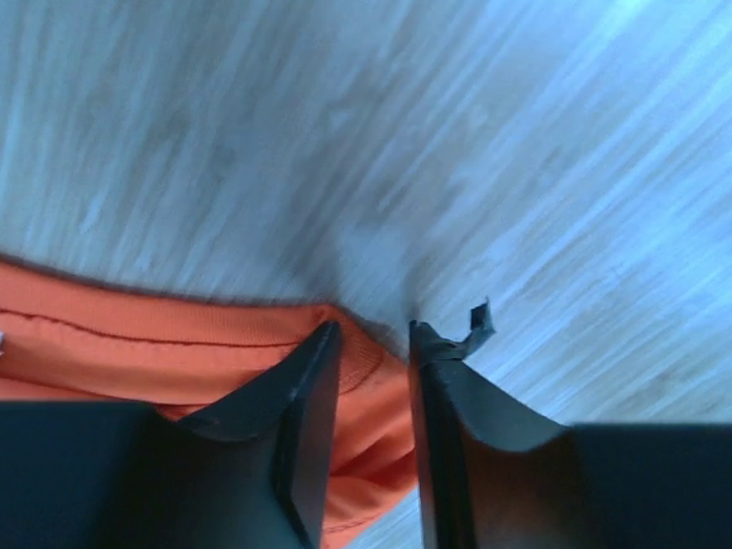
The photo places pixel x=49, y=156 at a depth of 12.0 centimeters.
The photo places pixel x=262, y=413 at a depth of 7.8 centimeters.
The photo places pixel x=235, y=344 at a depth of 15.5 centimeters.
The photo places pixel x=234, y=316 at a depth of 15.0 centimeters.
